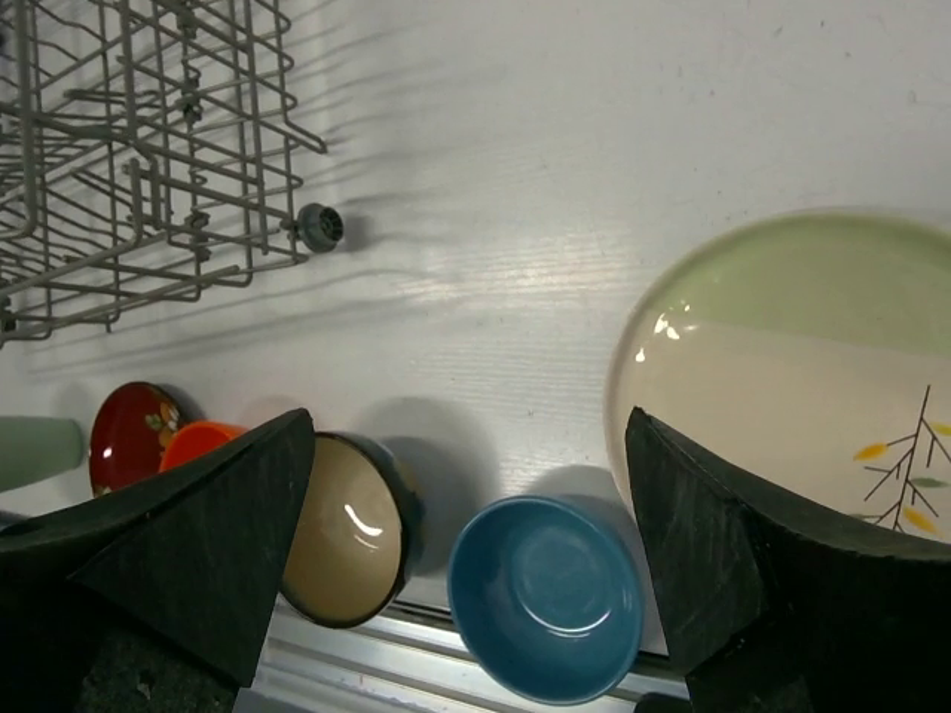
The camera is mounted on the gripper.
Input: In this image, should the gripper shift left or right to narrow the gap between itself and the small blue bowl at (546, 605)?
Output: Right
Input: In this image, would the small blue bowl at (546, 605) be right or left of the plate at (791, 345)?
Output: Left
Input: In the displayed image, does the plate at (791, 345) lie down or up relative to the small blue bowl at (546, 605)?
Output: Up
